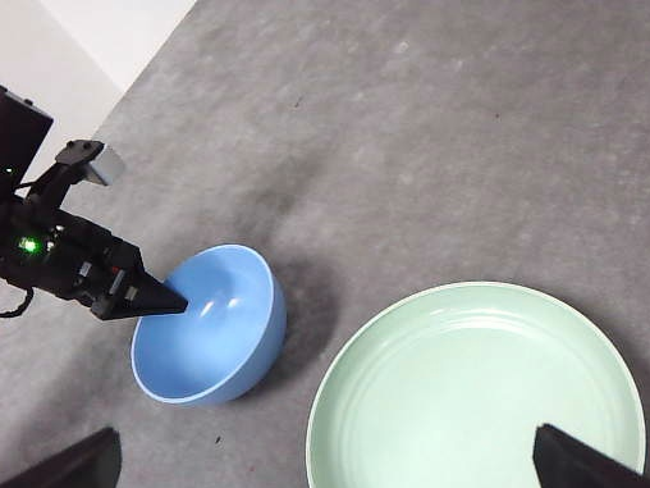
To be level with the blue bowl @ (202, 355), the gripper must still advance 12.9 inches.
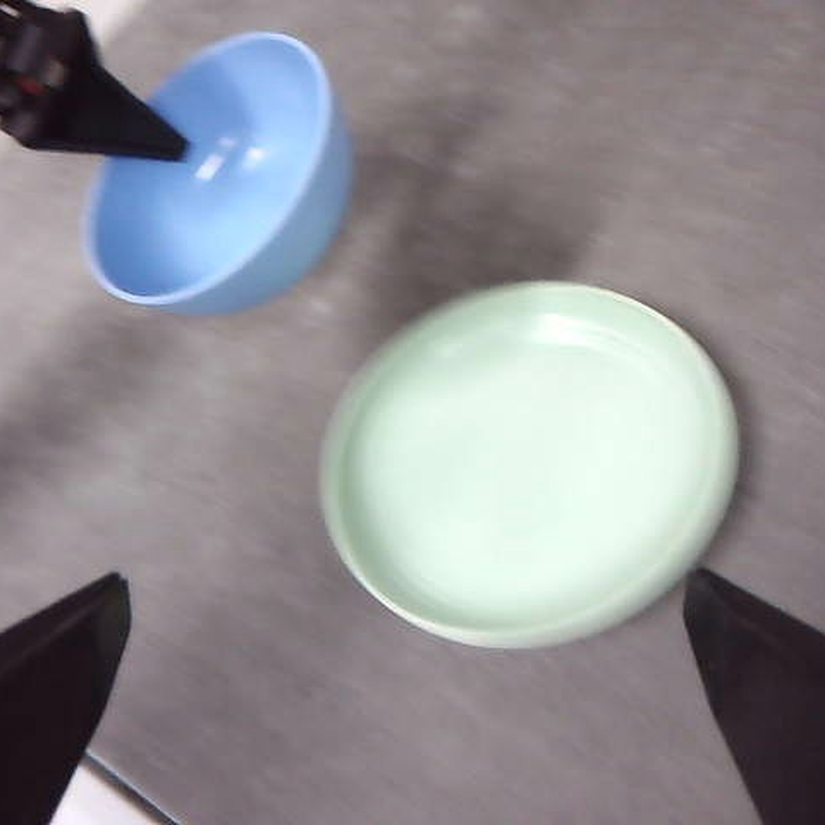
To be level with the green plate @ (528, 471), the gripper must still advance 10.0 inches.
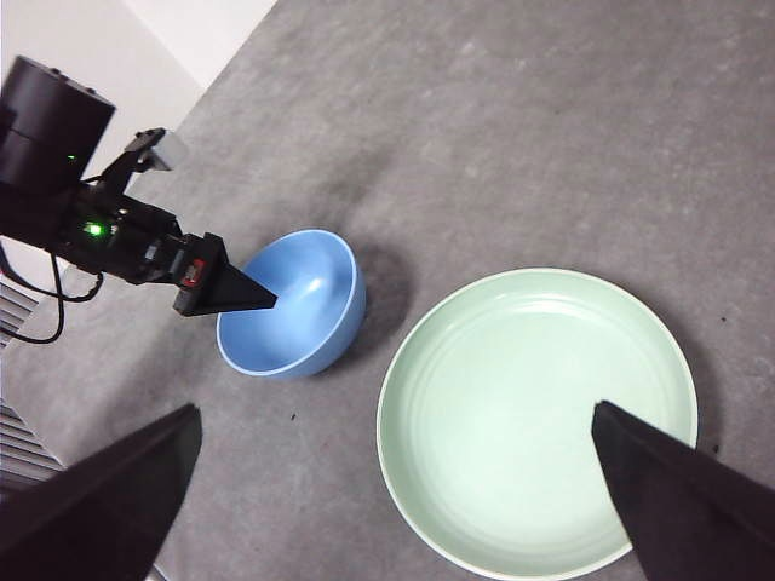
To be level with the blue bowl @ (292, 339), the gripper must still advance 13.0 inches.
